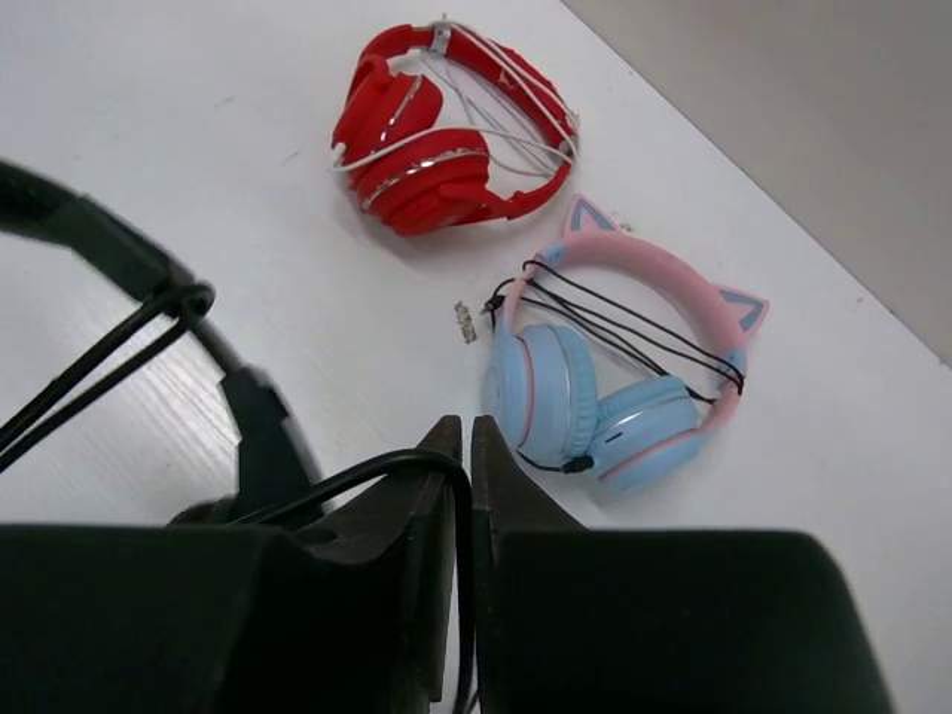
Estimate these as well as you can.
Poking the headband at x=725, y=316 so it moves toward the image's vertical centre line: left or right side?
right
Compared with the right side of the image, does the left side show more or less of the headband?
less
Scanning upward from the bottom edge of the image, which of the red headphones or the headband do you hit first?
the headband
